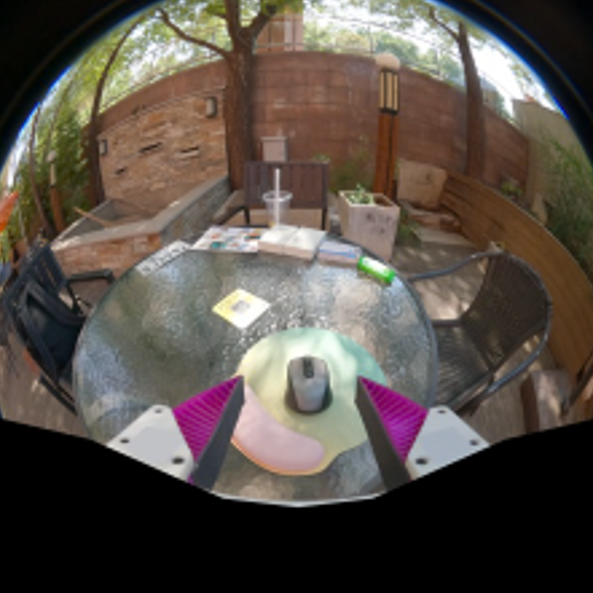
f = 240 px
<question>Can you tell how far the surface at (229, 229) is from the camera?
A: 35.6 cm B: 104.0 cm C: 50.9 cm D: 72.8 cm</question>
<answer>D</answer>
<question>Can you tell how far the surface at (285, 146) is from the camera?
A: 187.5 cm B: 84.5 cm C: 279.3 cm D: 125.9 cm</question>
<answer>C</answer>
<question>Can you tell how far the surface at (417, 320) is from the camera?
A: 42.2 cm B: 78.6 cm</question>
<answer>A</answer>
